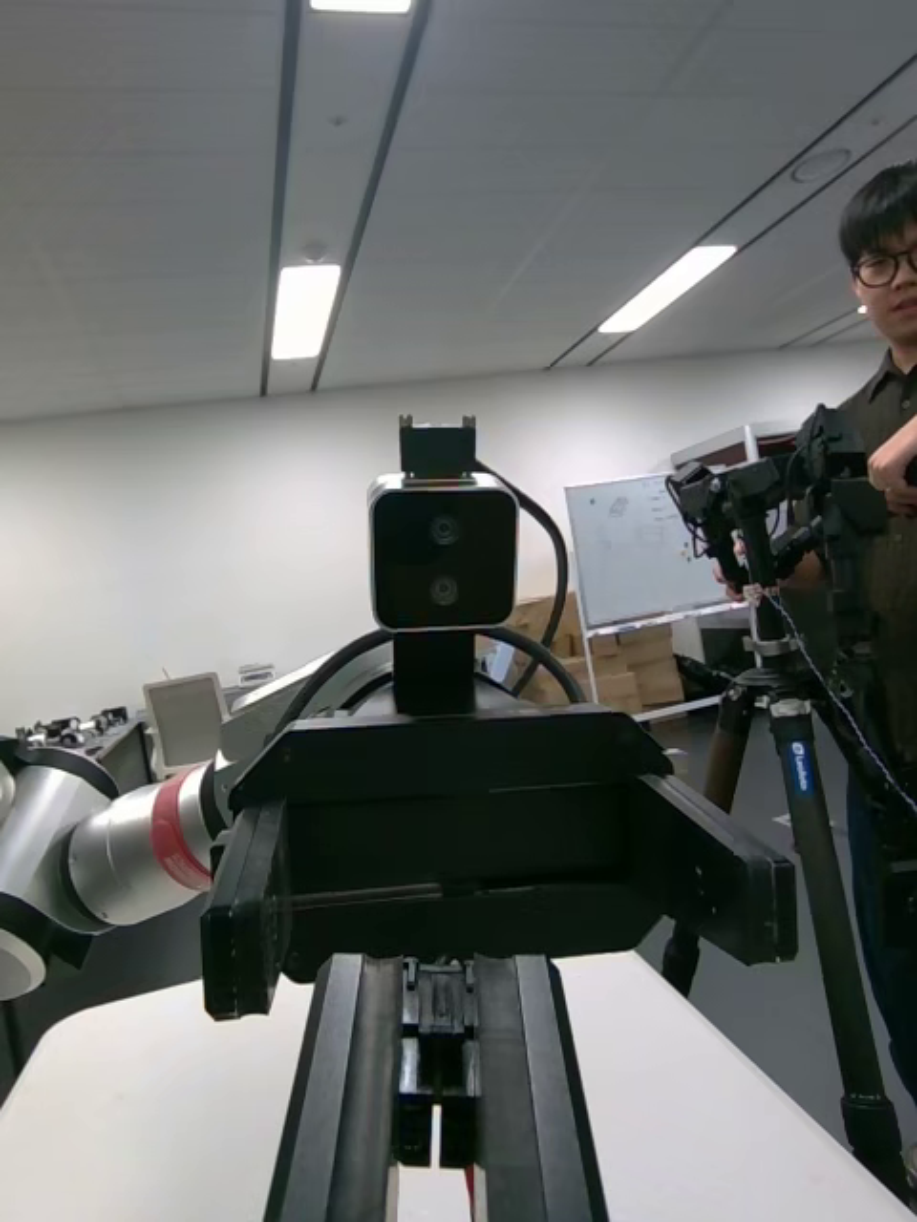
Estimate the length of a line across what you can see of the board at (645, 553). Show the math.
Physical size ≈ 90.2 cm
Opposite edges: (633, 478), (656, 616)
Size in pixels = √((656 − 633)² + (616 − 478)²) = 140 px
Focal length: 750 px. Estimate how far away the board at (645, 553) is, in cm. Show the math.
Distance = focal length × physical size ÷ size in pixels = 750 × 90.2 ÷ 140 = 483.2 cm
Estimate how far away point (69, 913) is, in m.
0.375
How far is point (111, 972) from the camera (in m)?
2.749
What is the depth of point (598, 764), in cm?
19.5
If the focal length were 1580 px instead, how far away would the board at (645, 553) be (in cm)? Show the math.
Distance = focal length × physical size ÷ size in pixels = 1580 × 90.2 ÷ 140 = 1018.0 cm
